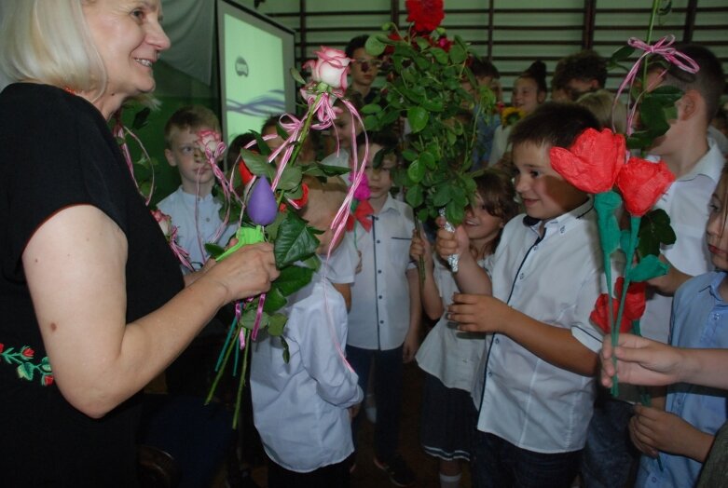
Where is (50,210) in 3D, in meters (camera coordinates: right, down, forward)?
(-0.41, -0.04, 0.66)

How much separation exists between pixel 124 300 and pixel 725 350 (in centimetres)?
107

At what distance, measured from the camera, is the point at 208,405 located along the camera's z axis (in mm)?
1771

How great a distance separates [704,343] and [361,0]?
7.26 m

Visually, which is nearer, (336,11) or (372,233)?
(372,233)

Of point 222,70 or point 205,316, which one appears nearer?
point 205,316

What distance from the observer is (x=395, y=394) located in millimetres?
2229

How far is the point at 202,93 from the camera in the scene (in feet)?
17.3

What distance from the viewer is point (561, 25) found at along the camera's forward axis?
6875 mm

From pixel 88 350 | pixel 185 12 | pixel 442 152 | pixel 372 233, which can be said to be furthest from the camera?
pixel 185 12

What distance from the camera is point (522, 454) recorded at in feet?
4.66

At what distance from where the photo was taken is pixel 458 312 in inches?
56.0

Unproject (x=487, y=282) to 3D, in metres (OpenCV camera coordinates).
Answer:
(0.40, 0.13, 1.66)

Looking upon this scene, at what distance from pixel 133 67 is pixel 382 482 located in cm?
197

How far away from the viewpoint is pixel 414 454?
2461mm

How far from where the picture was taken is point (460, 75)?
1.45 m

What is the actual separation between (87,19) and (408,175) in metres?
0.82

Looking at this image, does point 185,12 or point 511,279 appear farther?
point 185,12

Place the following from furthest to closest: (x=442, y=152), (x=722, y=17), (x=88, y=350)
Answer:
(x=722, y=17) > (x=442, y=152) > (x=88, y=350)

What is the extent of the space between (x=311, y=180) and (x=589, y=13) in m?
6.72

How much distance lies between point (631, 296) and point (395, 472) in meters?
1.60

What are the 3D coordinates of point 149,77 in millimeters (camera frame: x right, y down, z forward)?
(-405, -314, 958)

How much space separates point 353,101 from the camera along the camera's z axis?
8.52ft
